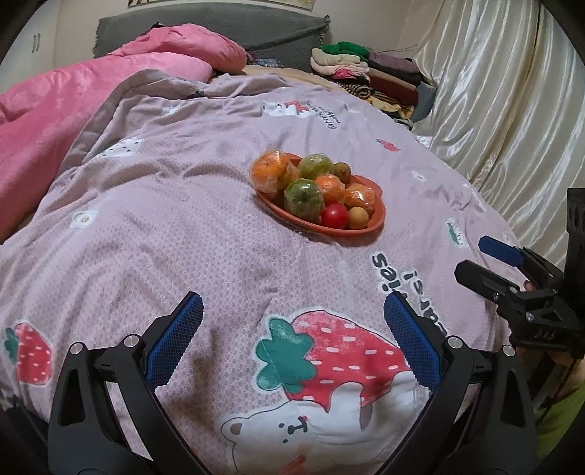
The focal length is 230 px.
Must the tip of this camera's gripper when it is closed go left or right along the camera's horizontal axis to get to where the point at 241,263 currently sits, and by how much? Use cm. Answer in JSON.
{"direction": "left", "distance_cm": 3.9}

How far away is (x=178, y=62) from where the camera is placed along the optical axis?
40.3cm

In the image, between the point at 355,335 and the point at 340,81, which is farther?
the point at 340,81

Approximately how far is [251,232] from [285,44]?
6.771ft

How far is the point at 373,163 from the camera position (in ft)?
1.192

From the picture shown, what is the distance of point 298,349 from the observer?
0.143 meters

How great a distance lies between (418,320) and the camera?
80 mm

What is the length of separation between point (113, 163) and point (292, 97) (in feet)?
1.859

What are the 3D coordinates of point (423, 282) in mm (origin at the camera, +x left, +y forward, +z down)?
(-140, 208, 52)

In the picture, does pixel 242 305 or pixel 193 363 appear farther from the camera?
pixel 242 305

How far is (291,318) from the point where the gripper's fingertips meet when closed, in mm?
38

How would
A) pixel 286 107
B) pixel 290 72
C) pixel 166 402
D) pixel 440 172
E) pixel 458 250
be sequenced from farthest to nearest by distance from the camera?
pixel 290 72
pixel 286 107
pixel 440 172
pixel 458 250
pixel 166 402

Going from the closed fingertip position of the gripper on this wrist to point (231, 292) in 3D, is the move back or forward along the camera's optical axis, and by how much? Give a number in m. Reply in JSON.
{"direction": "forward", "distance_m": 0.023}

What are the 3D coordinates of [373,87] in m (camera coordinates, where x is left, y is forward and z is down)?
(-0.644, 1.439, -1.169)

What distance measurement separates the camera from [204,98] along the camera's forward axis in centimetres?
40.1

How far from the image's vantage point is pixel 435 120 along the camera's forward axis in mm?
1308

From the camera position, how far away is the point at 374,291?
0.631 feet

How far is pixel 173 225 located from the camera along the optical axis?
0.176m

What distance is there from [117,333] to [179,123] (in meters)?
0.335

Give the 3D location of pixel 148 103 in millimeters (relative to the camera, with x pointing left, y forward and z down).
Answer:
(252, 287, -230)

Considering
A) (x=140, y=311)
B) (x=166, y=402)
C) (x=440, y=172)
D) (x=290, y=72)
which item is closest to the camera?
(x=166, y=402)

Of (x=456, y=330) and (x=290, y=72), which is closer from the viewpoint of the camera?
(x=456, y=330)

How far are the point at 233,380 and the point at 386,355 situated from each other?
0.117 m

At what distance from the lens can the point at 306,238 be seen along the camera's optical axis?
0.217 meters

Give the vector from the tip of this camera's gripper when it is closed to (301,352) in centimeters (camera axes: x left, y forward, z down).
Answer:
(-0.6, 1.1, 4.8)

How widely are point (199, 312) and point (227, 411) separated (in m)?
0.071

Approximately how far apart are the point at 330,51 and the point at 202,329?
2.047m
